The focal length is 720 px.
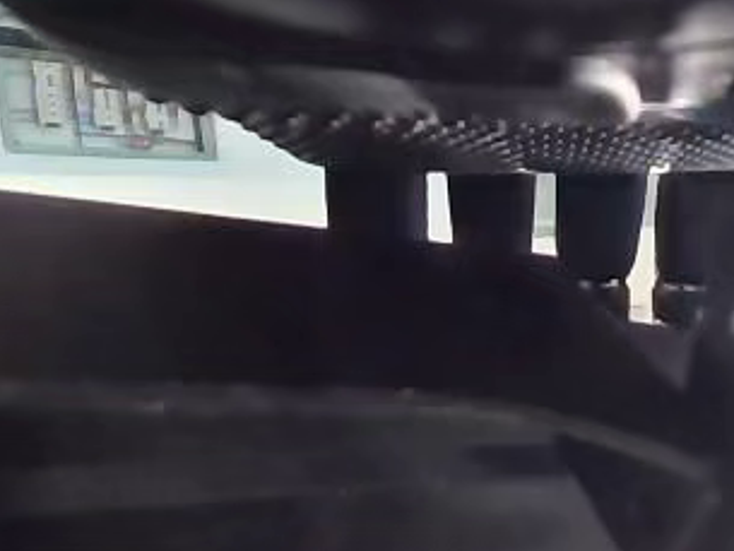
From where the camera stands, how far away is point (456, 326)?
0.086 metres

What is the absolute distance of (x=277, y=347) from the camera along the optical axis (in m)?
0.084

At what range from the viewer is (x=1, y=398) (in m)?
0.084

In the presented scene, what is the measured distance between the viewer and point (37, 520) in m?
0.106

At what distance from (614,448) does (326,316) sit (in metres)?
0.037

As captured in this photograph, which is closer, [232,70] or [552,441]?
[232,70]

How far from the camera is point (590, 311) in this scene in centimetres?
8.8

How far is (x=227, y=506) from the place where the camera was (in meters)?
0.107

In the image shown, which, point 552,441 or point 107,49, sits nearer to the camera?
point 107,49

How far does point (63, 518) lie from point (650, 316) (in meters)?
0.097

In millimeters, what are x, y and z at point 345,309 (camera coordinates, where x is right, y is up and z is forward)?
(-2, -4, 89)

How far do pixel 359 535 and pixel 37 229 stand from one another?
0.059 metres

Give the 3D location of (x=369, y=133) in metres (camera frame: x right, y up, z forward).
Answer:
(0.001, 0.014, 0.077)

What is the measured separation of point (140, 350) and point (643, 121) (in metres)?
0.058

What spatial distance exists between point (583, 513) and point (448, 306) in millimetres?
44

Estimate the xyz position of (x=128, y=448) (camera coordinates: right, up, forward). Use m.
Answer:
(-0.031, -0.023, 0.101)

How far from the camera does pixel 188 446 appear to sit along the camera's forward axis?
0.101 metres

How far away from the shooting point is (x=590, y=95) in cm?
5.7

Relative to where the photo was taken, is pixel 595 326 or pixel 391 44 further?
pixel 595 326

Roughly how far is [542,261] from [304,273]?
0.033 m

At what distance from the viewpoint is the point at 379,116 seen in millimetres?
70
